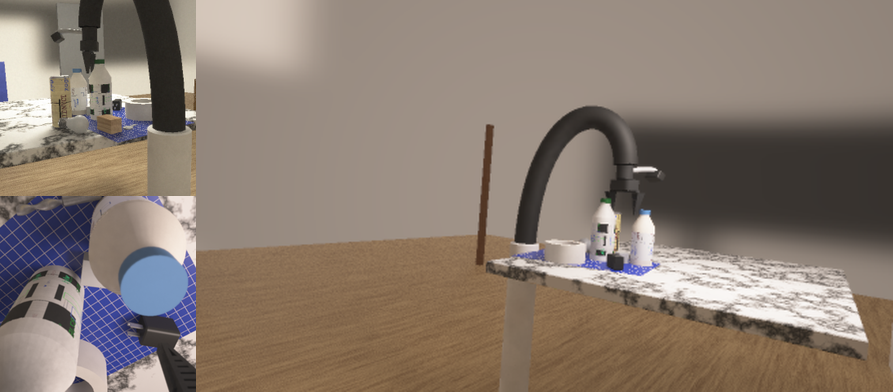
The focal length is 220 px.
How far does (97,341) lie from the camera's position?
0.306m

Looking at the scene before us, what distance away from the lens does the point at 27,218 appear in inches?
8.95

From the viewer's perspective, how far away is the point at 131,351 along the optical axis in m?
0.316

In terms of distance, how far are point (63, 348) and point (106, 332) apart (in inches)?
6.01

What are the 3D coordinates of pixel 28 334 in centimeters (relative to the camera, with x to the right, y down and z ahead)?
(-4.6, 2.6, 14.5)

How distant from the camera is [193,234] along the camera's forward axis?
0.773ft

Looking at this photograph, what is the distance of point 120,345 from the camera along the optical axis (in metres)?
0.310

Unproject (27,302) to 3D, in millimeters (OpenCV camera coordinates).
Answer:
(-58, 7, 180)

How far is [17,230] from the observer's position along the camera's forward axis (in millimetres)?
233

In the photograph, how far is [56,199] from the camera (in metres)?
0.210

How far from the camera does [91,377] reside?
27.1cm

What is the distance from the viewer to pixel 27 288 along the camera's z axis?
0.211 metres

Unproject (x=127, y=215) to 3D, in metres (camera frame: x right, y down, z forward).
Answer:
(0.016, -0.043, 0.119)
